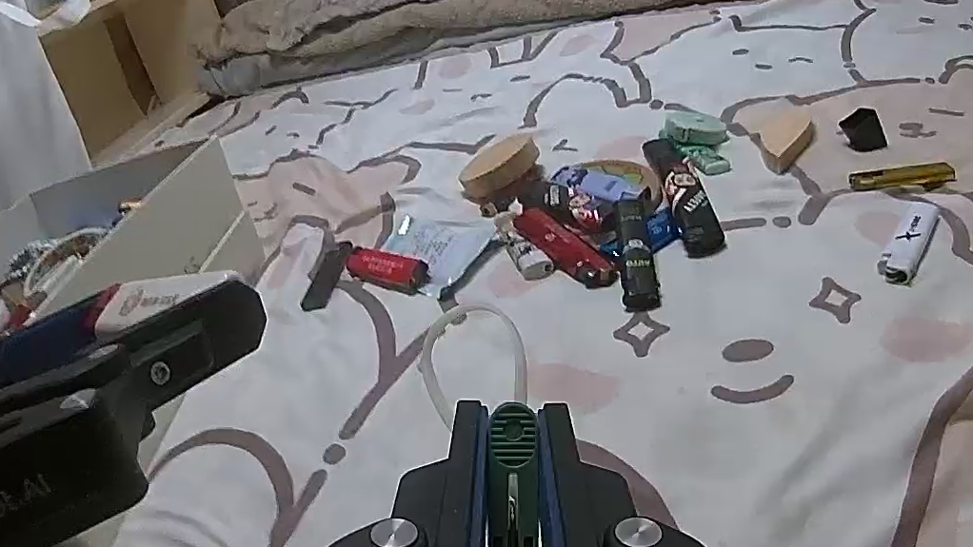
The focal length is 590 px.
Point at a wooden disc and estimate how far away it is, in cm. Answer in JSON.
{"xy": [504, 160], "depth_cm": 43.7}
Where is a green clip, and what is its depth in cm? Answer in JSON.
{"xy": [514, 425], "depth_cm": 11.5}
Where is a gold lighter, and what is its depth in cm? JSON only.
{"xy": [932, 172], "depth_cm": 31.4}
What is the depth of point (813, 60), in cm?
52.5
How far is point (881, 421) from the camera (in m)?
0.200
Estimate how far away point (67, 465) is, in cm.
6.7
